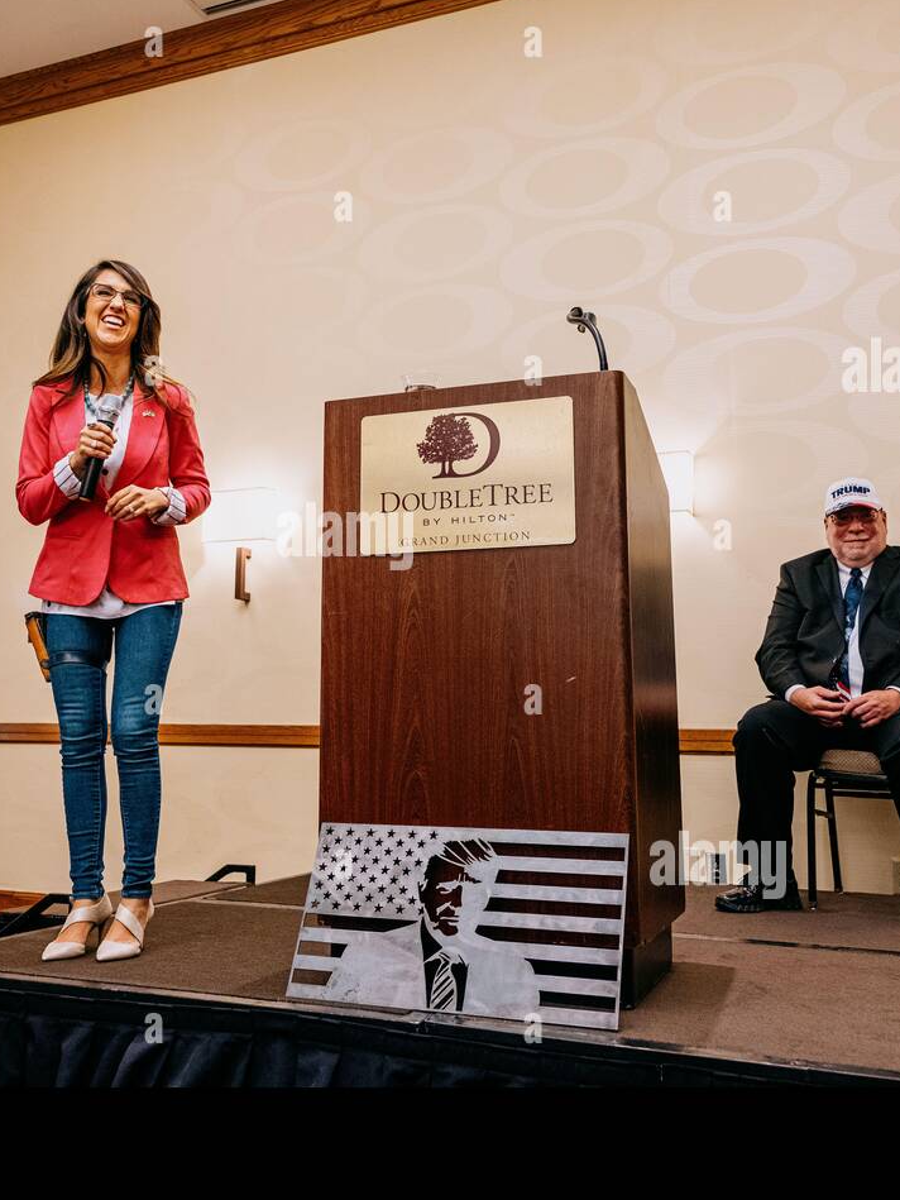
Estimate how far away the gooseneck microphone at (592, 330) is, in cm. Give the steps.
Edges: (570, 308), (609, 369)
Actual size across the line of sight ≈ 13.2 cm
Size in pixels = √((609 − 570)² + (369 − 308)²) = 72 px
Focal length ≈ 1050 px
Depth = focal length × actual size / size in pixels = 1050 × 13.2 / 72 = 192.5 cm
